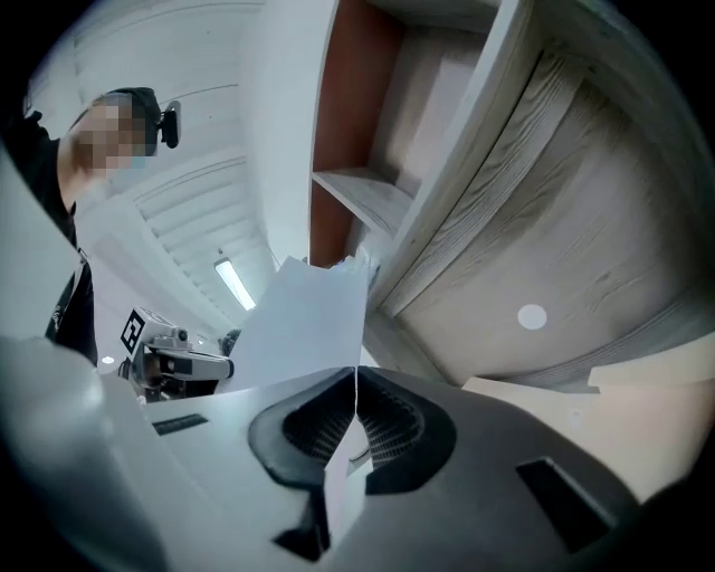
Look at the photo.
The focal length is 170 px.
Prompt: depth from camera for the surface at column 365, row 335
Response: Around 44.7 cm.

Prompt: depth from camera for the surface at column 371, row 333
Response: Around 45.4 cm.

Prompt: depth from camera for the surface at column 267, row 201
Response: Around 110.5 cm.

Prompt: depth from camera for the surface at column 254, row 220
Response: Around 187.4 cm.

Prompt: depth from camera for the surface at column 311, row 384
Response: Around 8.2 cm.

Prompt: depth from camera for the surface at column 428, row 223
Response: Around 20.7 cm.

